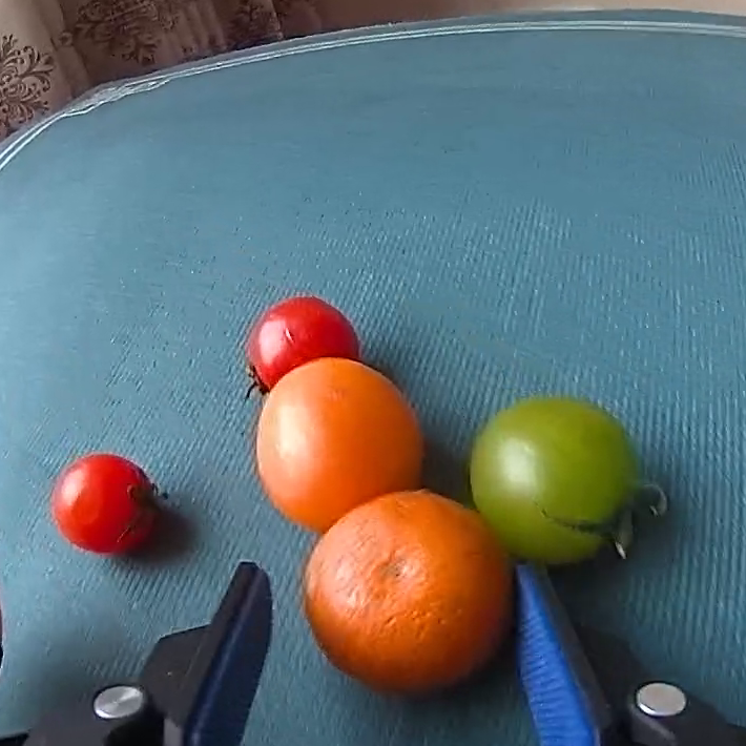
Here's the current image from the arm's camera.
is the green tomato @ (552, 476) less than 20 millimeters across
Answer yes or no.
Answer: no
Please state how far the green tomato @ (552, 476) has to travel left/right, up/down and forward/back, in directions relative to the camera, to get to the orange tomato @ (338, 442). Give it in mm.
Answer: left by 41; up by 6; forward by 16
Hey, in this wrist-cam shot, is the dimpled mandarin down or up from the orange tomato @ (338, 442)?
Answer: down
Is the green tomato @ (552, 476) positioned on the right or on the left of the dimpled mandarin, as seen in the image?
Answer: right
